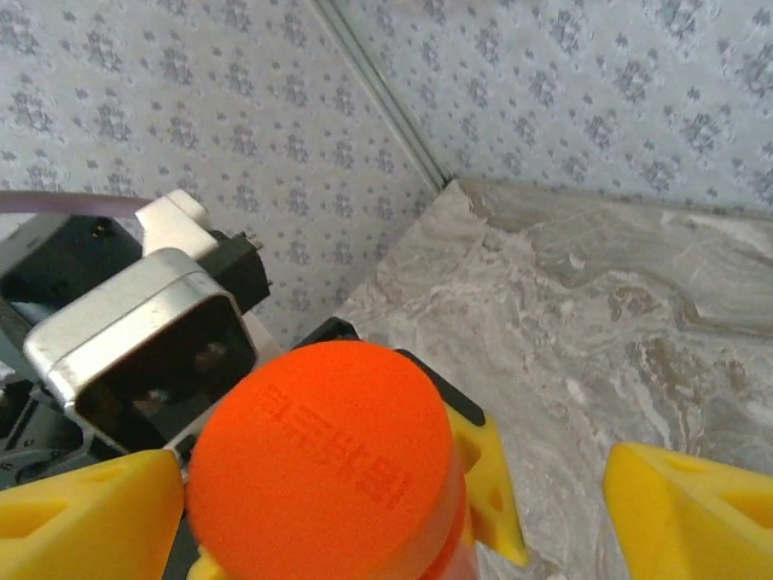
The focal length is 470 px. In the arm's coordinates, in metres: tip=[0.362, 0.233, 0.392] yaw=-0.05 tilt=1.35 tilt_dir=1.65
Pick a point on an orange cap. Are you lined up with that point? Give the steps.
Orange cap: pixel (326, 477)
Spot straight below the gripper: (393, 469)
Error right in the image ≈ -0.003 m
Error up in the image ≈ -0.009 m
Image right, in the arm's axes = (cos(yaw), sin(yaw)) = (cos(-0.05), sin(-0.05)) = (0.999, -0.050)
Image up, in the arm's axes = (-sin(yaw), cos(yaw)) = (0.050, 0.999)
Move = error right × image right + error up × image up = -0.003 × (0.999, -0.050) + (-0.009) × (0.050, 0.999) = (-0.003, -0.009) m
New position = tip + move = (0.362, 0.233) + (-0.003, -0.009) = (0.359, 0.224) m
Distance to move = √((-0.003)² + (-0.009)²) = 0.009 m
Lined up (within 0.02 m)? 0.009 < 0.02, so yes
